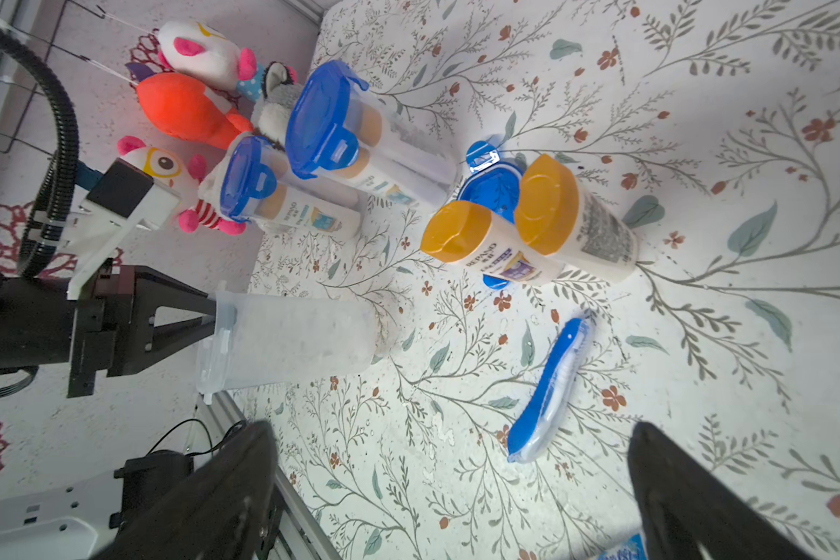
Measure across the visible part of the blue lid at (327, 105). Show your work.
Actual size ≈ 8.2 cm
Edge pixels: (318, 168), (335, 60)
Size in the image = √((335 − 318)² + (168 − 60)²) = 109 px
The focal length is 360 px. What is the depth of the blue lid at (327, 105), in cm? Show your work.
Depth = focal length × actual size / size in the image = 360 × 8.2 / 109 = 27.1 cm
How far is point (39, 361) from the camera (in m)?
0.24
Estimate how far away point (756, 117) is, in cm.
21.8
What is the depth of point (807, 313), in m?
0.19
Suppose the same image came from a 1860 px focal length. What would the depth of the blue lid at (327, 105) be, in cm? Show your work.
Depth = focal length × actual size / size in the image = 1860 × 8.2 / 109 = 139.9 cm
